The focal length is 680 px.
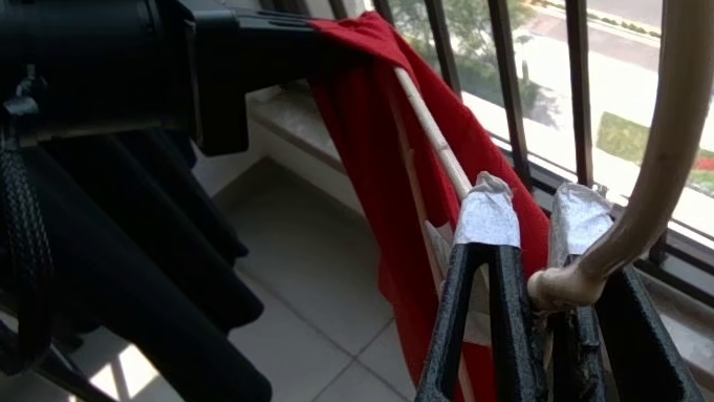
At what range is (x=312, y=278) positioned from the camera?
5.409 feet

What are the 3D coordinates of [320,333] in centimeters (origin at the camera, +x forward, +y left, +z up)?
(153.1, 7.4, -29.3)

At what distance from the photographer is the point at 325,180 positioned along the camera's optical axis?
1677mm

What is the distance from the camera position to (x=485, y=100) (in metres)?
1.149

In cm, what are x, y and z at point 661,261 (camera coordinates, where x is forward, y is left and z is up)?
(95.1, -45.4, -9.0)

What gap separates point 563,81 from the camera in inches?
37.55

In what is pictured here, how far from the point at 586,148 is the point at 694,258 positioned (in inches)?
9.09

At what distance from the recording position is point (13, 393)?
156.8 centimetres

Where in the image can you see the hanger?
[677,90]

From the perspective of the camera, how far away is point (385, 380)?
139.3cm

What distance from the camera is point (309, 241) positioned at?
173.3 centimetres

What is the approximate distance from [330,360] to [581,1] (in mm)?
952

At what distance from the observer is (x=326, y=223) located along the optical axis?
175.4 cm
